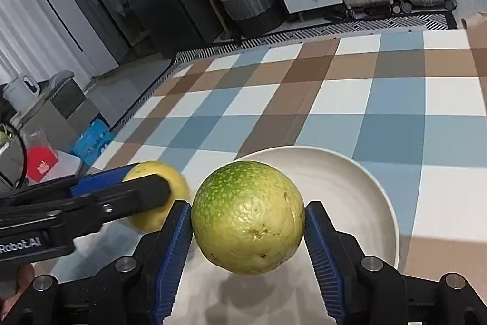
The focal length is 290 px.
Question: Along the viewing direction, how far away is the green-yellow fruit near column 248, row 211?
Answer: approximately 0.101m

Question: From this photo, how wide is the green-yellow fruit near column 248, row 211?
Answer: approximately 0.043m

